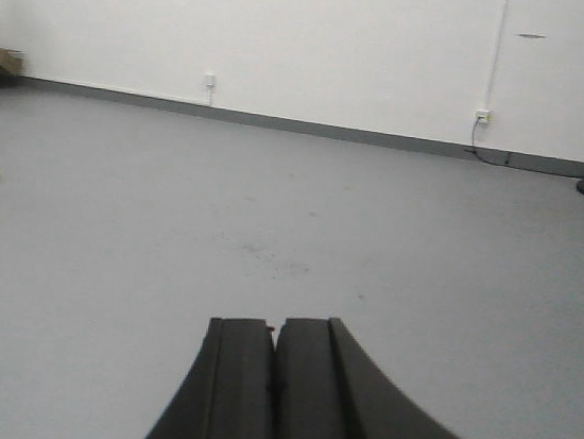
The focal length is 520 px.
the white wall socket @ column 482, row 116 vs point column 123, row 49 nearer camera ... The white wall socket @ column 482, row 116.
measured depth of point column 59, row 221 ... 7.6 feet.
lens-to-point column 426, row 56 distance ... 11.5 feet.
Distance (point column 96, row 43, point column 307, row 79) ... 6.6 feet.
